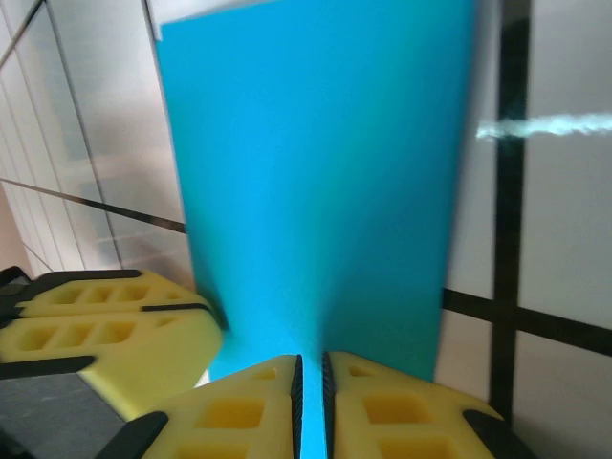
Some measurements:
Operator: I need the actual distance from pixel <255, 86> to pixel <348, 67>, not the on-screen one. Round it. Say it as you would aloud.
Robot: three centimetres
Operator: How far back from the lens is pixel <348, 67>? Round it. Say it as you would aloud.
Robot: seven centimetres
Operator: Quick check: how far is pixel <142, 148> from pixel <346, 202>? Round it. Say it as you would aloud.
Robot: ten centimetres
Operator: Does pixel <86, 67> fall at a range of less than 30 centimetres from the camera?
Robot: yes
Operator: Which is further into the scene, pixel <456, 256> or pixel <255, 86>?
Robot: pixel <255, 86>
